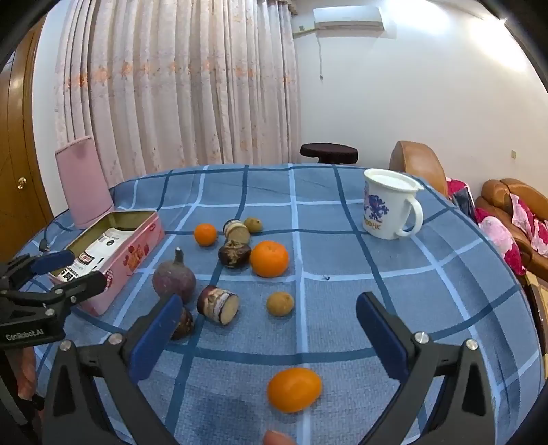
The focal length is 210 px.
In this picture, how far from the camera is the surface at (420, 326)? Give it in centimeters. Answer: Depth: 16.6 centimeters.
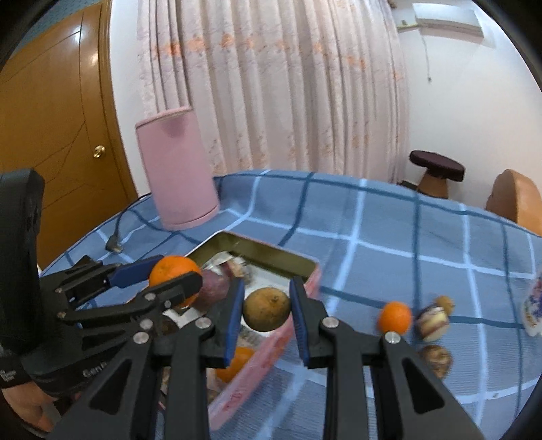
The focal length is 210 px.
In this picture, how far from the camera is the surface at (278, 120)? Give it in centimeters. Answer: Depth: 110.3 centimeters.
